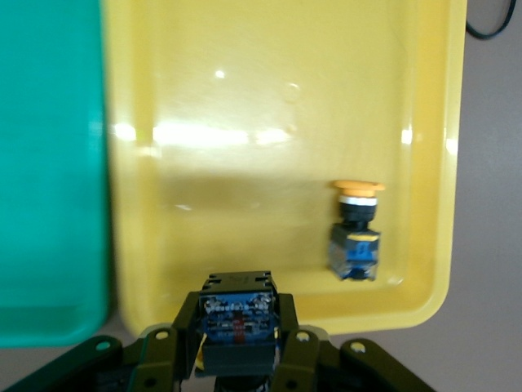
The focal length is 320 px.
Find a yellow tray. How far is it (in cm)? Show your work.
Position in the image: (247, 104)
Edge pixels: (112, 166), (455, 166)
Size in the image = 455 - 112 = 343 px
Physical size ≈ 26.4 cm
Depth = focal length × physical size / size in the image = 320 × 26.4 / 343 = 24.6 cm
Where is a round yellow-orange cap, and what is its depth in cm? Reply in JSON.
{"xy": [352, 188], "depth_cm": 25.2}
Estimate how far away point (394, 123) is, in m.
0.272
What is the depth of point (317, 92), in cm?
25.9
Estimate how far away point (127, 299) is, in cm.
23.1
